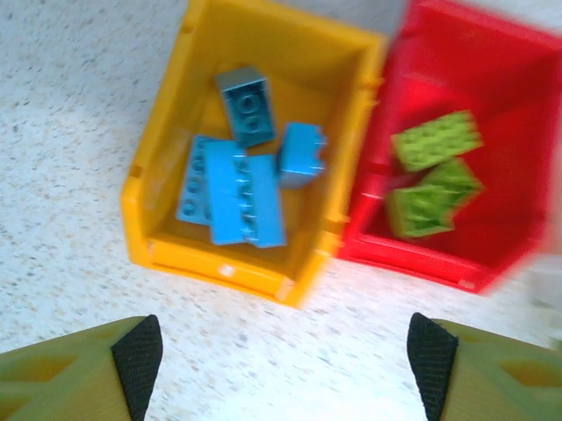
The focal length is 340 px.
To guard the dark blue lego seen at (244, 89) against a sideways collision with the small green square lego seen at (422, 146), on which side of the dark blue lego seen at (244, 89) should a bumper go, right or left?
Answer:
right
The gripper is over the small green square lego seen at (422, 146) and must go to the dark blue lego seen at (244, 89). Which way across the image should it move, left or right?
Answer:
left
